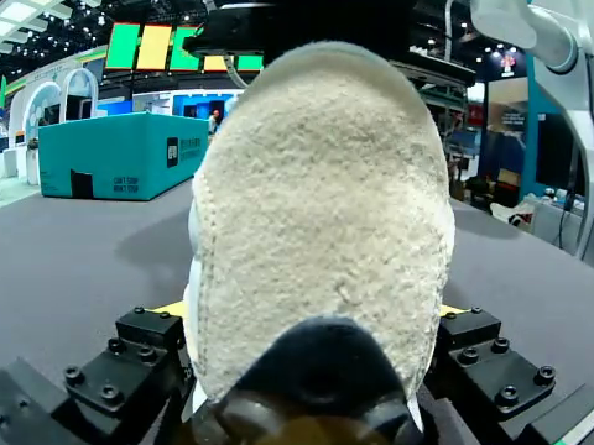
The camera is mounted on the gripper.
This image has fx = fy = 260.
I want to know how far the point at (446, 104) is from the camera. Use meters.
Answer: 2.171 meters
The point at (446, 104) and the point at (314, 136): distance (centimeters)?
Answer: 285.6 centimeters
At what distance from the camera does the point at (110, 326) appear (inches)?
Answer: 4.8 inches
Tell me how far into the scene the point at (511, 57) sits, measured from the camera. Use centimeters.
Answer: 242.5 centimeters
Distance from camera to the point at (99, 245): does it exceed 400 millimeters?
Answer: no
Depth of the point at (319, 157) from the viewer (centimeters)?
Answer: 6.1 centimeters
